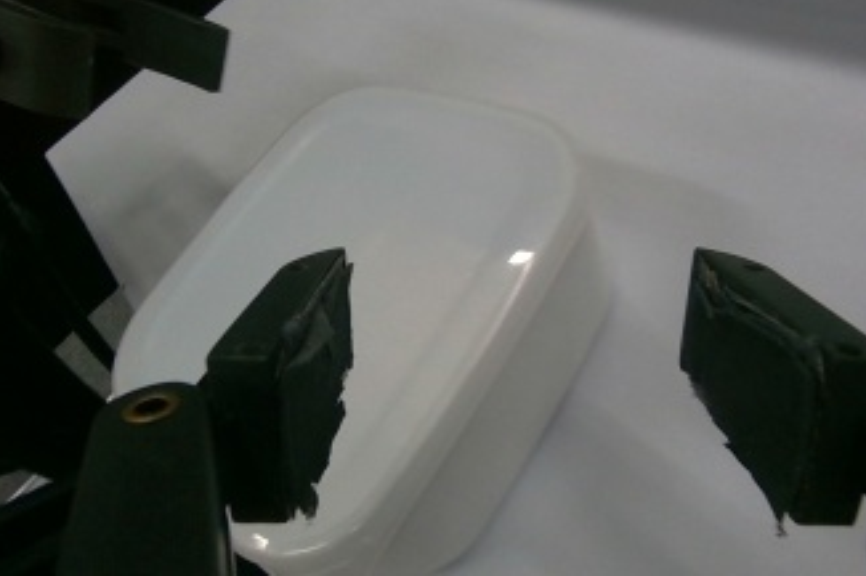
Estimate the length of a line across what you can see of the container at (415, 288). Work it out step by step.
Real size ≈ 12.5 cm
Edge pixels: (223, 202), (532, 449)
Size in the image = √((532 − 223)² + (449 − 202)²) = 396 px
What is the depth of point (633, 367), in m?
0.176
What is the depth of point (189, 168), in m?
0.332
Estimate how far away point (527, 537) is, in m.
0.162
